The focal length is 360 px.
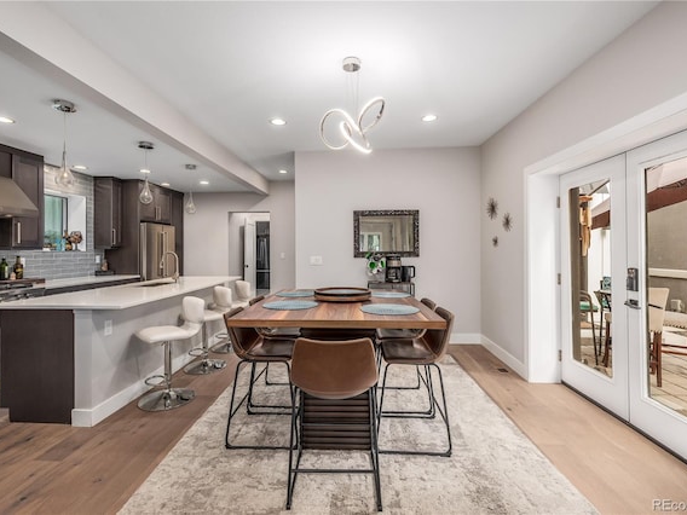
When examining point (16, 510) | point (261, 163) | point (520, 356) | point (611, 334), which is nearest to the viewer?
point (16, 510)

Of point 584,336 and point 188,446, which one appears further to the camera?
point 584,336

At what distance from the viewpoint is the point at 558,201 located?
10.9 feet

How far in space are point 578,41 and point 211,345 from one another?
465cm

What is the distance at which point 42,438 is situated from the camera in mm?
2382

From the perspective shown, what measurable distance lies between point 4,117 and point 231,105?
2.04 meters

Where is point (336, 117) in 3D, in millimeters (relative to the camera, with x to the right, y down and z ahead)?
(-67, -1425, 3627)

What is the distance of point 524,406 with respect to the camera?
2.84 meters

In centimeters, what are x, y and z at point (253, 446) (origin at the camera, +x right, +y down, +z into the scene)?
(-57, 119, 225)

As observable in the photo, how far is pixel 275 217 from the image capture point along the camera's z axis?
6.88 m

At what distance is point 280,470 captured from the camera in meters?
2.02

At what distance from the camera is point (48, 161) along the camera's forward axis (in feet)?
15.2

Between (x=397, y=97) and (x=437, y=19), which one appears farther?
(x=397, y=97)

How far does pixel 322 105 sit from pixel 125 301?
230cm

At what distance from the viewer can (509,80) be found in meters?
2.79

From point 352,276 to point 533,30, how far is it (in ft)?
10.6

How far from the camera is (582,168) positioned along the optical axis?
295 centimetres

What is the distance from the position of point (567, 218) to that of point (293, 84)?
8.78 ft

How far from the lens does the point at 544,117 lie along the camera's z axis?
305 cm

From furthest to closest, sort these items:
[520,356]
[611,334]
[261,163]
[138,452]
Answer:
[261,163] → [520,356] → [611,334] → [138,452]

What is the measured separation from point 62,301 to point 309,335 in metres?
1.89

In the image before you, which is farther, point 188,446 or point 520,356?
point 520,356

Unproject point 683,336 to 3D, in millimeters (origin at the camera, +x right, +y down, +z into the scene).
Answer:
(2058, 478, 2150)
